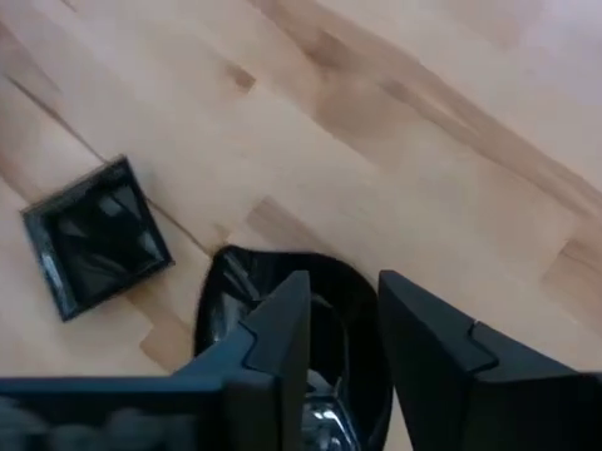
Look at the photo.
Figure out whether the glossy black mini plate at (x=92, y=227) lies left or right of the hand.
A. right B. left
B.

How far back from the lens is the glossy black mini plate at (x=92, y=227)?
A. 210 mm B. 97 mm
A.

